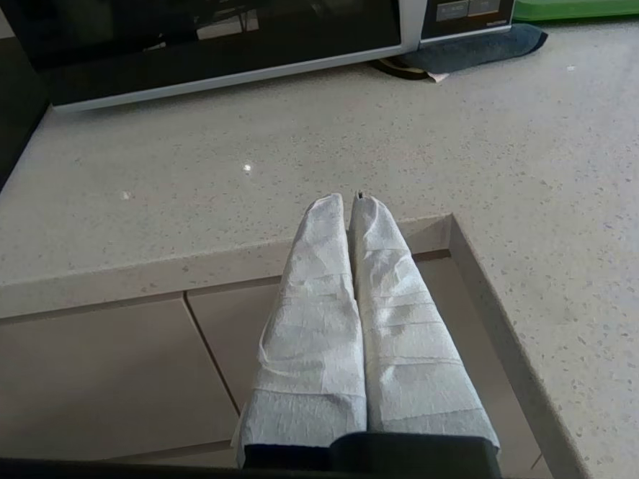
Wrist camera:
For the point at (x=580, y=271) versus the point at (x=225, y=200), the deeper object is the point at (x=225, y=200).
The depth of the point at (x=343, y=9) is 442 millimeters.
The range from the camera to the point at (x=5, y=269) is 361 millimeters.
